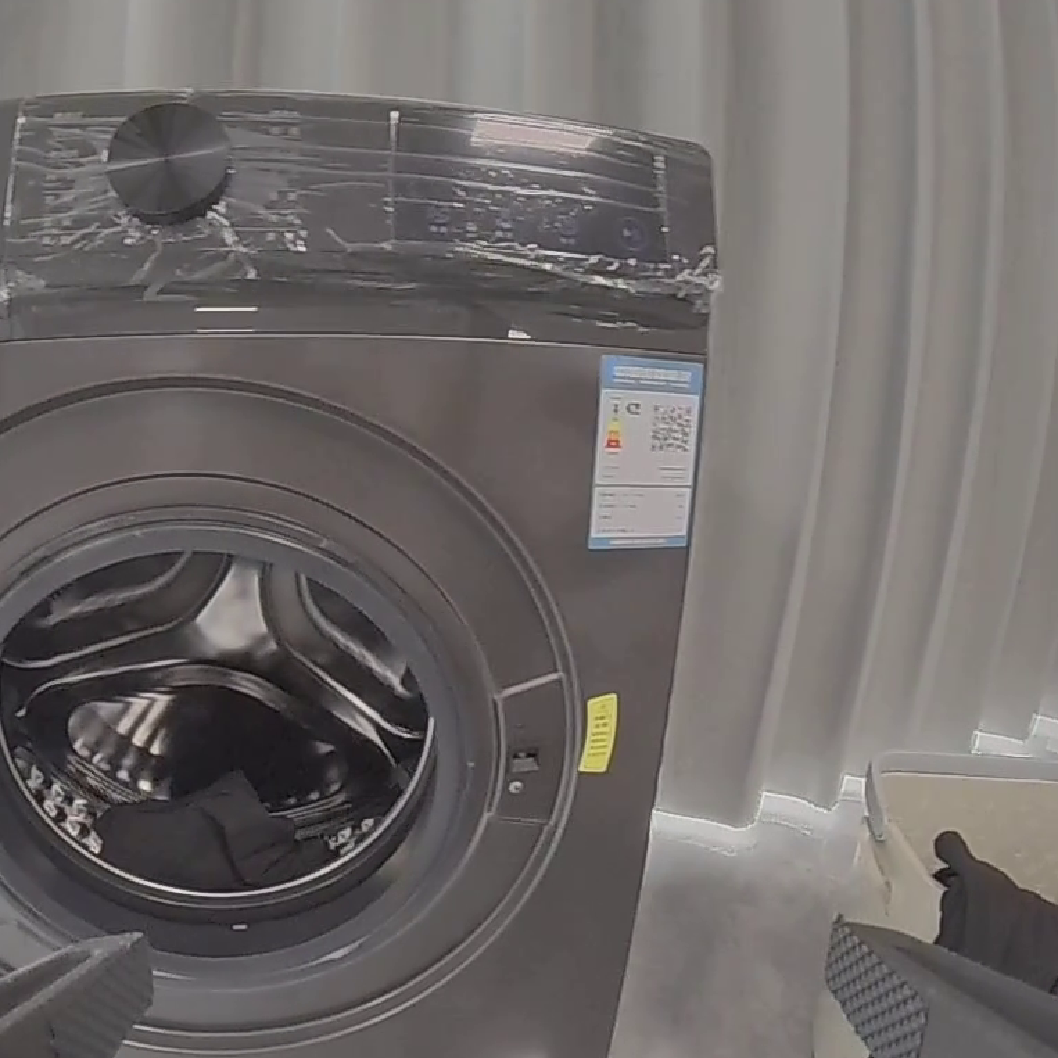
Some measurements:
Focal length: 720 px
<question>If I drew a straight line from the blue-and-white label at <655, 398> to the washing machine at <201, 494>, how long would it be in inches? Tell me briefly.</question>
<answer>About 10.0 inches, straight-line.</answer>
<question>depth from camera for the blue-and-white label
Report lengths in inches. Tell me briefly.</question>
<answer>Maybe 15.6 inches.</answer>
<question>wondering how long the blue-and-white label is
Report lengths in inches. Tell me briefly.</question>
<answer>4.4 inches or so.</answer>
